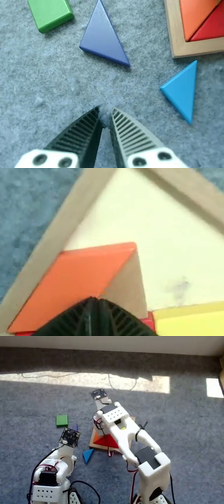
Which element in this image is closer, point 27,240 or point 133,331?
point 133,331

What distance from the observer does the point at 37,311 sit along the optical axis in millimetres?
121

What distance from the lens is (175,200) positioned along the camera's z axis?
0.110 metres

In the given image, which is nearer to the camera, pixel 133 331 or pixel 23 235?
pixel 133 331

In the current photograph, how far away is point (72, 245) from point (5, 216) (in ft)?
0.104

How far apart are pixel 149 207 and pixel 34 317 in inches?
2.83

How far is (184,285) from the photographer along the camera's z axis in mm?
122

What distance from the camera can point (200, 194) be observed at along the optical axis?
0.340 feet

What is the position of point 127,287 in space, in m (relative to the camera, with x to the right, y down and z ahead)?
(0.007, 0.016, 0.116)

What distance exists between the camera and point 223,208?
105mm

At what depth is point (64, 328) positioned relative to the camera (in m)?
0.100

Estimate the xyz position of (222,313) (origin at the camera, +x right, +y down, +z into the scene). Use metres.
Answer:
(0.049, 0.028, 0.118)

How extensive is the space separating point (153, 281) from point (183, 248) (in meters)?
0.020

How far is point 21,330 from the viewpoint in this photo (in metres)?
0.125

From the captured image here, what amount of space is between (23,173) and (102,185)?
0.034 meters

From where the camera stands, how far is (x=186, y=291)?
0.403 feet

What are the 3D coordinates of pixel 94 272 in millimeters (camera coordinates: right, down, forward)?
(-7, 9, 114)

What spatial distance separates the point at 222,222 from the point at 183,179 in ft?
0.077

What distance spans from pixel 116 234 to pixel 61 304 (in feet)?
0.133

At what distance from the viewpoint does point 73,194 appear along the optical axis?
0.105m
